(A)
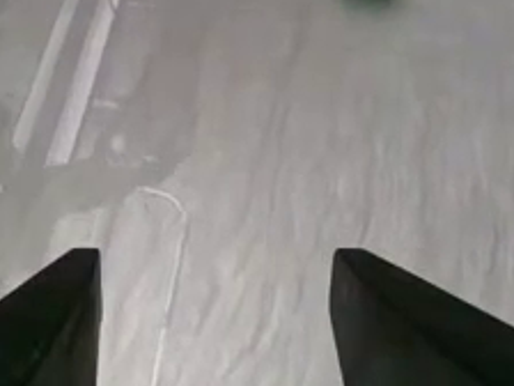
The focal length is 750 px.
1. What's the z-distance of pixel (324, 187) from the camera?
about 340mm
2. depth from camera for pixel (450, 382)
about 76mm
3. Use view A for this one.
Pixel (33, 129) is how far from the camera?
about 339mm
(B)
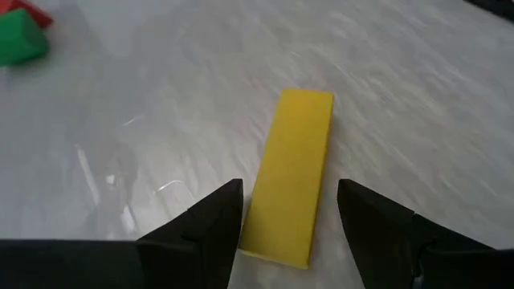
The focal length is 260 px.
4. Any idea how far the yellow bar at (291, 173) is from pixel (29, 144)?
about 153mm
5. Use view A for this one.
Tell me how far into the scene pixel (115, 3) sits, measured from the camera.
about 392mm
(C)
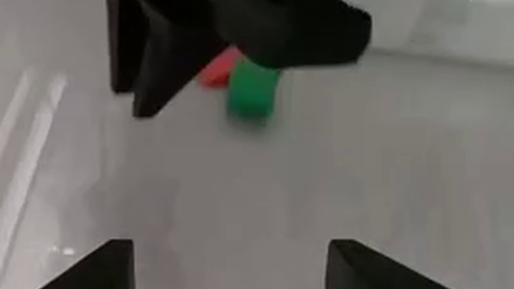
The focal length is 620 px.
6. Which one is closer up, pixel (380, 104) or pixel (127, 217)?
pixel (127, 217)
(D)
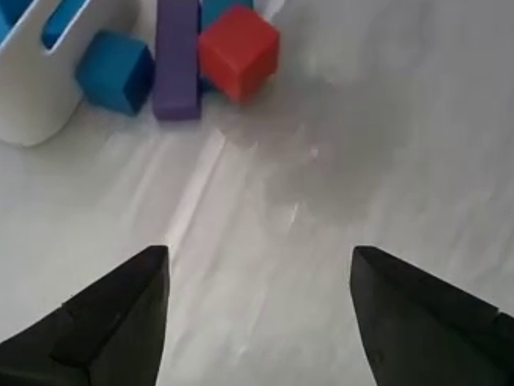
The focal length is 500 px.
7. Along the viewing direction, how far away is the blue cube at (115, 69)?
about 251mm
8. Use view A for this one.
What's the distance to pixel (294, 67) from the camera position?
about 379mm
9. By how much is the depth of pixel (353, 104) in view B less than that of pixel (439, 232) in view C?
240mm
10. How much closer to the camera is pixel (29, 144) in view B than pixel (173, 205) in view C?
200mm
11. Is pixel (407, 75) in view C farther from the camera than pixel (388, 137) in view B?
yes
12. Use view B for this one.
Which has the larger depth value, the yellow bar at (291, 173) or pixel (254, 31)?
pixel (254, 31)
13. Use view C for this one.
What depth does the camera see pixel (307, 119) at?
about 422mm
